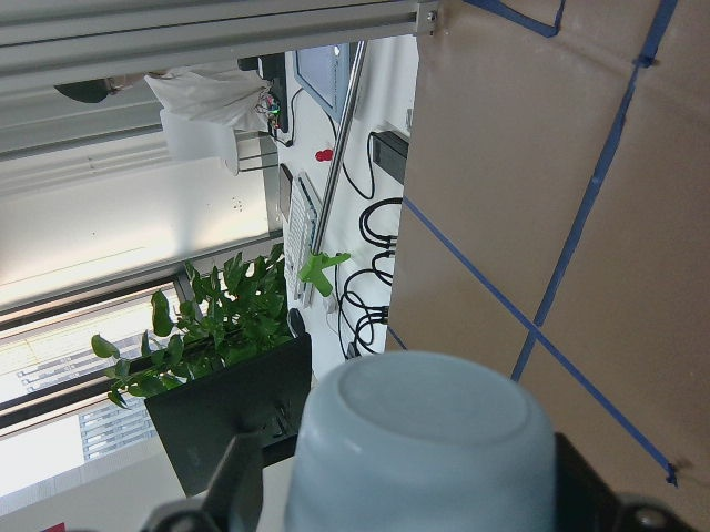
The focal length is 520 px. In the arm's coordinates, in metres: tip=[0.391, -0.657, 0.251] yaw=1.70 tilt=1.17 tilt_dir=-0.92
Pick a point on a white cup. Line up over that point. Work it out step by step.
White cup: pixel (417, 440)
Spot straight below the gripper: (395, 451)
Offset right in the image ≈ 0.013 m
Offset up in the image ≈ 0.021 m
Image right, in the arm's axes = (cos(yaw), sin(yaw)) = (cos(1.70), sin(1.70)) = (-0.129, 0.992)
Image up, in the arm's axes = (-sin(yaw), cos(yaw)) = (-0.992, -0.129)
Move = offset right × image right + offset up × image up = 0.013 × (-0.129, 0.992) + 0.021 × (-0.992, -0.129) = (-0.023, 0.010) m
New position = tip + move = (0.391, -0.657) + (-0.023, 0.010) = (0.368, -0.647) m
Length of the move = √((-0.023)² + 0.010²) = 0.025 m
Lined up before the move (within 0.02 m)? 0.025 ≥ 0.02, so no
